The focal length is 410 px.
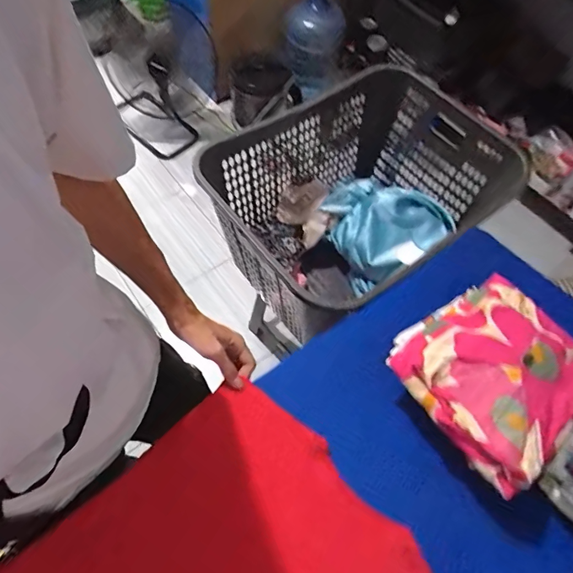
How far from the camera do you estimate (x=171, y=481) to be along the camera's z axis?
0.62 meters

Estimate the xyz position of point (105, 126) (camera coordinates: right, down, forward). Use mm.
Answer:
(-146, -129, 331)

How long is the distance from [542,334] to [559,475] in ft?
0.57

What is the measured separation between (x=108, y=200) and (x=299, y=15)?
71.65 inches

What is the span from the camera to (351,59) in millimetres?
1974

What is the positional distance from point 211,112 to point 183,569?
1862 mm

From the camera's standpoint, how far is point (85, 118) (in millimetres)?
311

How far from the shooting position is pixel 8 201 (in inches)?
8.72

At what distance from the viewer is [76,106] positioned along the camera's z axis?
299mm

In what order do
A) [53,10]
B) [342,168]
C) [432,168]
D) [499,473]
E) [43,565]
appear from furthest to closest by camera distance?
1. [342,168]
2. [432,168]
3. [43,565]
4. [499,473]
5. [53,10]

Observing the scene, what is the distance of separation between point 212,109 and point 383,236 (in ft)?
4.56

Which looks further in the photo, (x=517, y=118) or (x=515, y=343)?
(x=517, y=118)

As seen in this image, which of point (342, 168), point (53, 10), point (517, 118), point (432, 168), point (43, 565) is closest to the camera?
point (53, 10)

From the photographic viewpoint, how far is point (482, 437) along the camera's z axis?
482 mm

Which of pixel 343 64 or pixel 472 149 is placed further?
pixel 343 64

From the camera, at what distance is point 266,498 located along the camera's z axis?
529 millimetres

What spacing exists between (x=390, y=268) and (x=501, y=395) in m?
0.40

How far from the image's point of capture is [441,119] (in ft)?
2.91

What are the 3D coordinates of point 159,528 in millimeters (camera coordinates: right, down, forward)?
(-183, 349, 594)

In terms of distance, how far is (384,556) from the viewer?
0.47 metres

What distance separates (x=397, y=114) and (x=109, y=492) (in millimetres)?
981

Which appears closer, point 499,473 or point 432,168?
point 499,473

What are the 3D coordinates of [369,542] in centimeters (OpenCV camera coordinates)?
(9.8, 30.0, 48.3)
